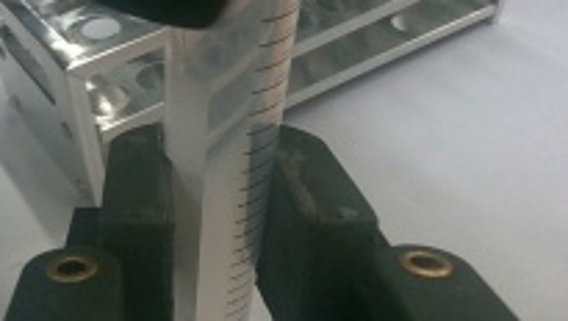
From the viewpoint of this photo, the spot at 350,123 is 11.2 in away.
The spot at 126,211 is at a depth of 3.0 in.
The straight-line distance between the spot at 372,106 and the spot at 126,211 is 9.0 in.
The vector from the spot at 325,217 to the spot at 320,112 has a length of 8.4 in.
